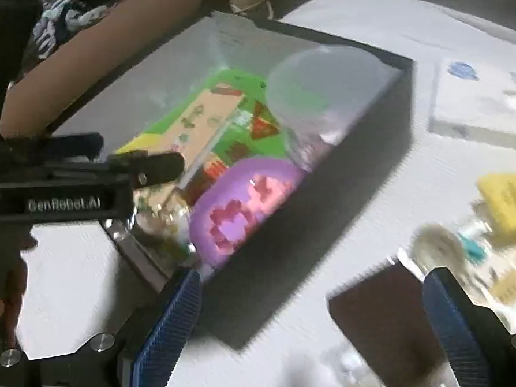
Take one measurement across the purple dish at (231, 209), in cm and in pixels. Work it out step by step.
True size ~ 12.5 cm
Opposite edges: (195, 246), (281, 159)
Size in pixels = sqrt((281 - 195)**2 + (246 - 159)**2) = 122 px
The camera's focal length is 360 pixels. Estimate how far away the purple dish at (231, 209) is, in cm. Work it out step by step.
Distance = focal length * true size / size in pixels = 360 * 12.5 / 122 = 36.9 cm
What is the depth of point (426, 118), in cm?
40.5
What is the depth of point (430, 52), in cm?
48.7
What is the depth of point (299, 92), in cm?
30.5
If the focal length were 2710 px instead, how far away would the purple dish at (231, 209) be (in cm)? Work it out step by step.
Distance = focal length * true size / size in pixels = 2710 * 12.5 / 122 = 277.7 cm
